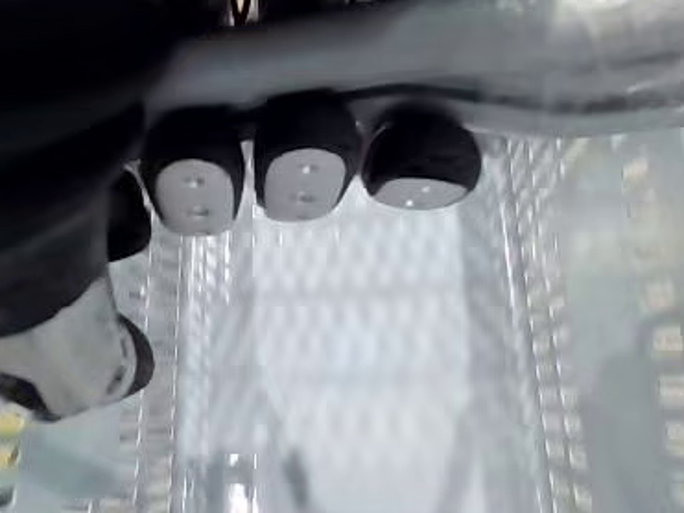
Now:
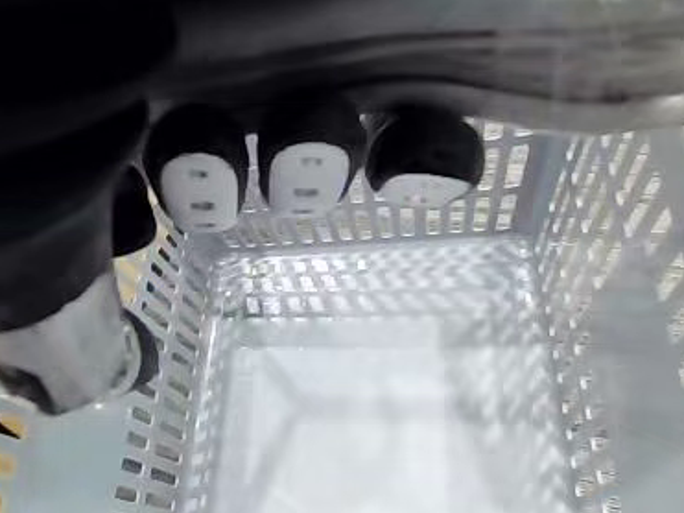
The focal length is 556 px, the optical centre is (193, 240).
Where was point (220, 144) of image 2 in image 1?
on the gripper
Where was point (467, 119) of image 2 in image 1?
on the gripper
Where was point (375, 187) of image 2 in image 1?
on the gripper
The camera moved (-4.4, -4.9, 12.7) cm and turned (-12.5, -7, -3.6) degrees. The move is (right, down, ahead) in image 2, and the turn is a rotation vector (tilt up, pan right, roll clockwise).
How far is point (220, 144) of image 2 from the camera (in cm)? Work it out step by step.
Match in image 1: it moves with the camera, so can't triangulate
Estimated depth ~ 8.7 cm
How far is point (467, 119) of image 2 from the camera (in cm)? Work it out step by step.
Match in image 1: it moves with the camera, so can't triangulate
Estimated depth ~ 8.4 cm
